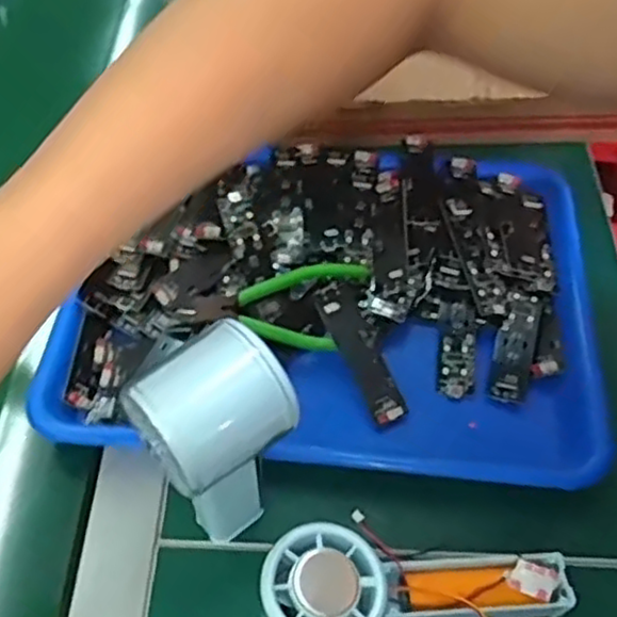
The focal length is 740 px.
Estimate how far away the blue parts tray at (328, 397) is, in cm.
47.8
